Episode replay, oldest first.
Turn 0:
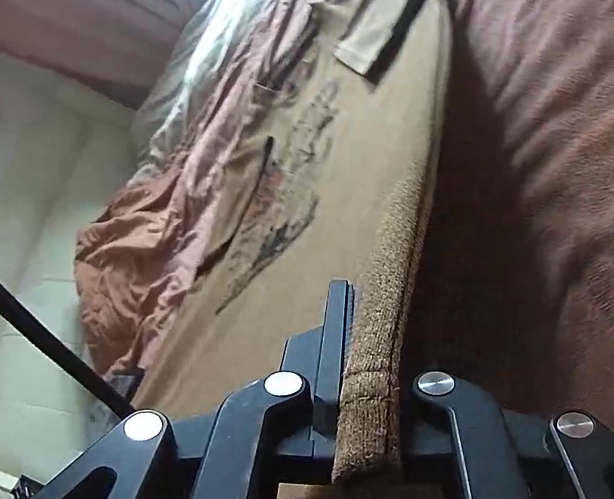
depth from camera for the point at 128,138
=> 6.2 feet
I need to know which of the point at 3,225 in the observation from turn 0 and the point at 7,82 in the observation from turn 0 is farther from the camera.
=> the point at 7,82 in the observation from turn 0
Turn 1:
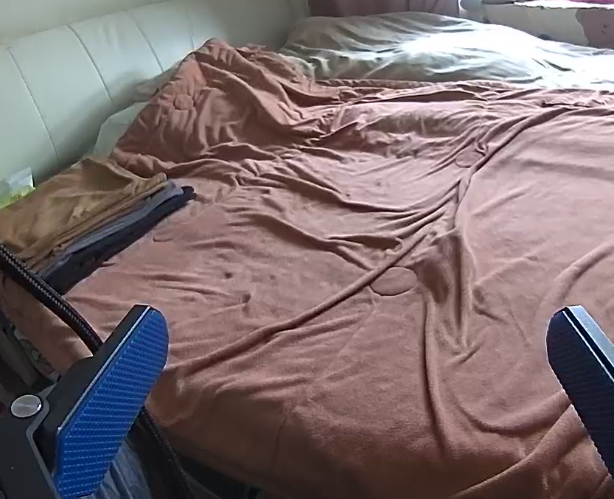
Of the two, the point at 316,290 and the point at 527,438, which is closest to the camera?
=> the point at 527,438
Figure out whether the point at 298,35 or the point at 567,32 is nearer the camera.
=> the point at 567,32
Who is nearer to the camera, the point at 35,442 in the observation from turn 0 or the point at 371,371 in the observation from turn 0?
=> the point at 371,371 in the observation from turn 0
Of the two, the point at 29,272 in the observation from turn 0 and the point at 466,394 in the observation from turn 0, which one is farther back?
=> the point at 29,272 in the observation from turn 0
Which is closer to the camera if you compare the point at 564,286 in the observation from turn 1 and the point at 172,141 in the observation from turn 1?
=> the point at 564,286 in the observation from turn 1
